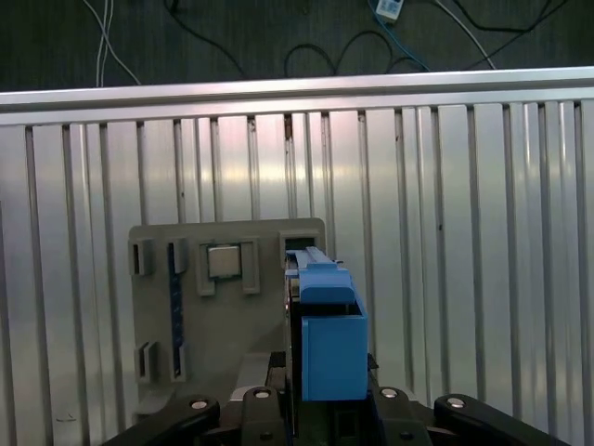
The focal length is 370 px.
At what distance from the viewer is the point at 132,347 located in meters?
0.399

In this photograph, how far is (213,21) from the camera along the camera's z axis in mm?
1216

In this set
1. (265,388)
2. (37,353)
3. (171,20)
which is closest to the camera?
(265,388)

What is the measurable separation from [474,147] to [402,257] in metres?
0.146

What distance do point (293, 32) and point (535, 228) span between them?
3.541ft

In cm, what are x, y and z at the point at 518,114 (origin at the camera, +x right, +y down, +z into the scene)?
(24.6, -12.4, 40.0)

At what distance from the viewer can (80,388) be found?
39.8 cm

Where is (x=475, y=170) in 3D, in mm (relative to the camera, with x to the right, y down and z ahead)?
(200, -63, 405)

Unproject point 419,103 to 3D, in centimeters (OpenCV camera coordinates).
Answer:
(13.6, -13.5, 39.9)

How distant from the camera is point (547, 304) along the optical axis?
0.409m

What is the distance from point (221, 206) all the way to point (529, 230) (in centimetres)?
34.1

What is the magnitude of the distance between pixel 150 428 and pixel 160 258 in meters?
0.313

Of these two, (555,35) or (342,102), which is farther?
(555,35)

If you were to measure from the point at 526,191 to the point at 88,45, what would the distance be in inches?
53.85

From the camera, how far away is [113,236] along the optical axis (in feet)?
1.304

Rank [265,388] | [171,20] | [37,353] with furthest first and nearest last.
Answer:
[171,20], [37,353], [265,388]

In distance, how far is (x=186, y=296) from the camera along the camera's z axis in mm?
391

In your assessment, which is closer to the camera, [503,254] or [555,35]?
[503,254]

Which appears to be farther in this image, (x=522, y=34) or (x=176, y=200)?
(x=522, y=34)

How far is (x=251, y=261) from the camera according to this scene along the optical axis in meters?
0.385

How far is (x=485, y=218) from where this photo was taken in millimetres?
404

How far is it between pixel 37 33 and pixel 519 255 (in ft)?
5.023

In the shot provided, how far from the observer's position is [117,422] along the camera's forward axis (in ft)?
1.309
